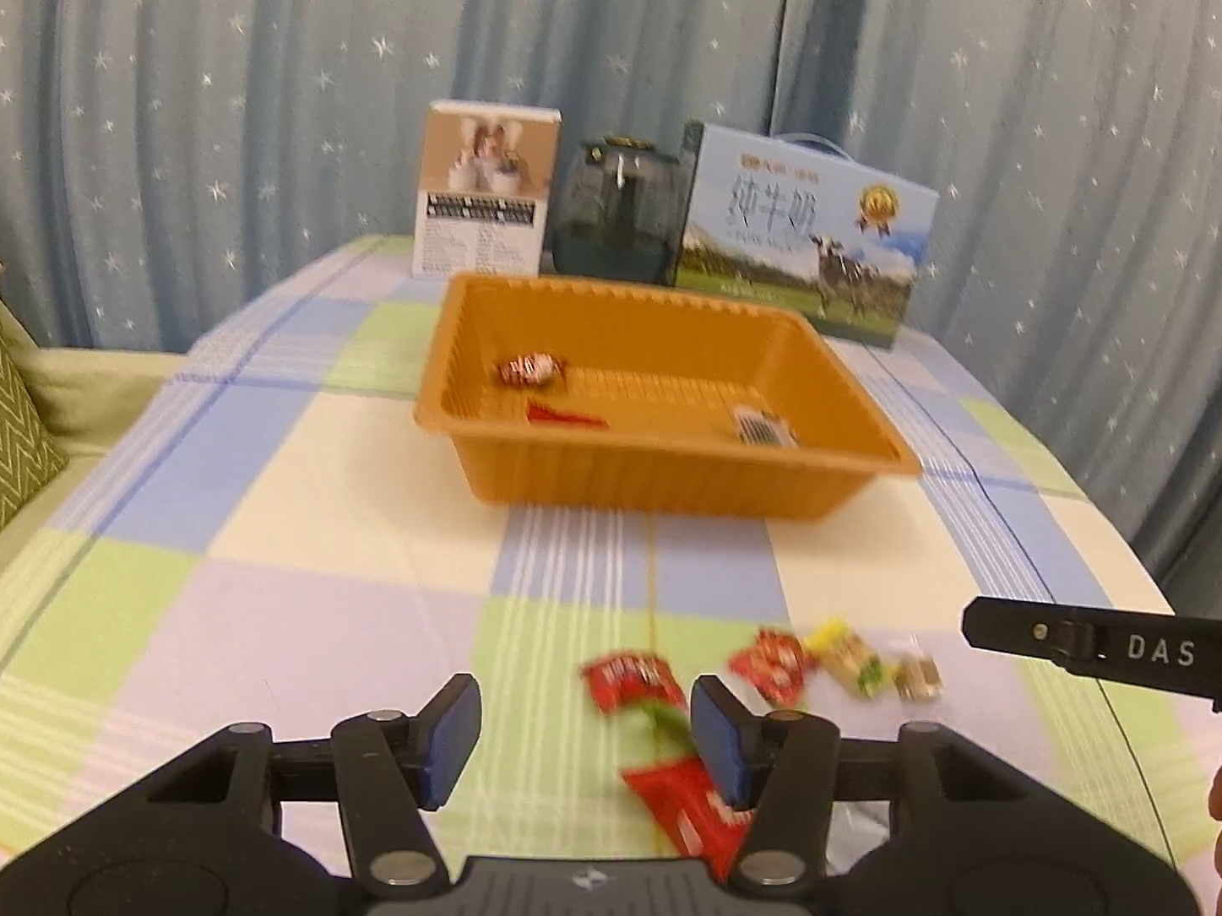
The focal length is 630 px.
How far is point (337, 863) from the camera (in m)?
0.180
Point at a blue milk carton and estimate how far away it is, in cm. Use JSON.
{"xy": [807, 232], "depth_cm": 58.8}
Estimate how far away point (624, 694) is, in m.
0.244
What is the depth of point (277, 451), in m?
0.351
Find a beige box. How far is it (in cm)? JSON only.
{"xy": [482, 198], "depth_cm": 56.8}
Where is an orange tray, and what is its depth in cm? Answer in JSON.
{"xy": [664, 498], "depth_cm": 34.4}
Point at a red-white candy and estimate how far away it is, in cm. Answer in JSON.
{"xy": [530, 369], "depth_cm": 42.9}
